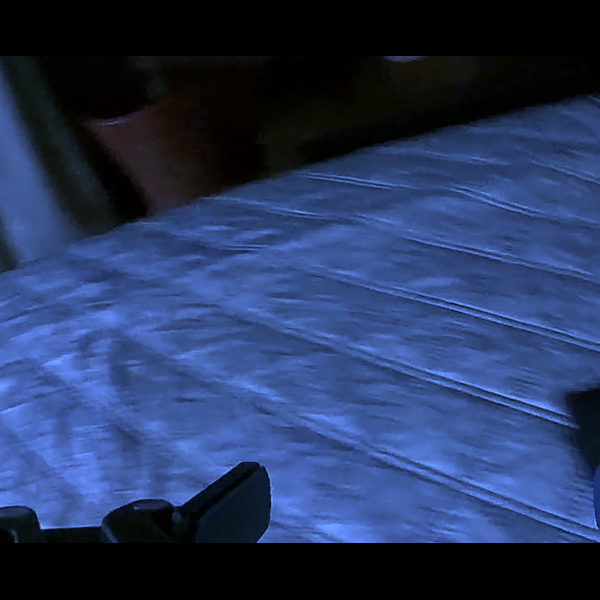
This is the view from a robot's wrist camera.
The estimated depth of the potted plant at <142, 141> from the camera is 785 mm.
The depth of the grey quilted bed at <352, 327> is 313 mm.
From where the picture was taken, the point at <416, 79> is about 813 mm away.
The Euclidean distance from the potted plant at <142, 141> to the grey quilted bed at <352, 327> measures 570 mm.
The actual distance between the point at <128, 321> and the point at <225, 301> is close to 65 mm.
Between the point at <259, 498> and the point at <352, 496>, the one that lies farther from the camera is the point at <352, 496>.
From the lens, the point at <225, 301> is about 361 mm away.
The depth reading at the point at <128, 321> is 375 mm.
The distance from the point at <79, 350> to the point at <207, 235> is 114 mm.
